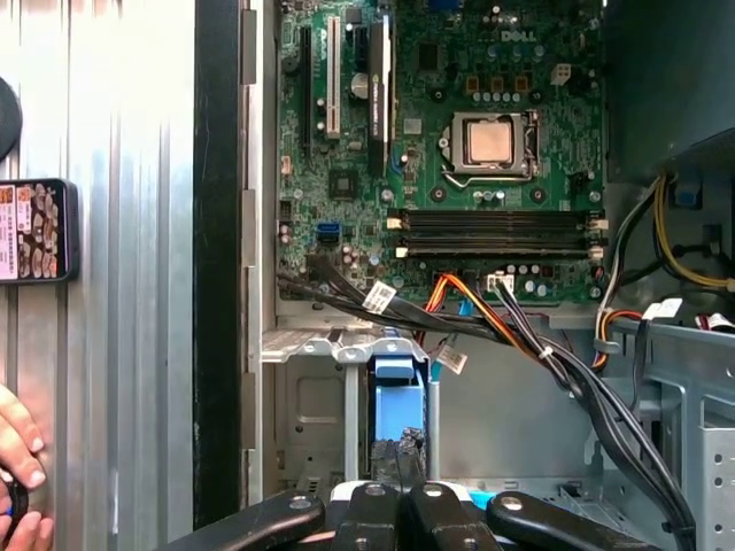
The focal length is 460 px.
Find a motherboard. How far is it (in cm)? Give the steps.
Position in the image: (440, 121)
Edge pixels: (280, 152), (601, 152)
Size in pixels = 601 - 280 = 321 px
Physical size: about 24.1 cm
Depth = focal length * physical size / size in pixels = 460 * 24.1 / 321 = 34.5 cm
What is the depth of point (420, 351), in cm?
21.0
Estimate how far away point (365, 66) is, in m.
0.333
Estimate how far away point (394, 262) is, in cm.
33.7
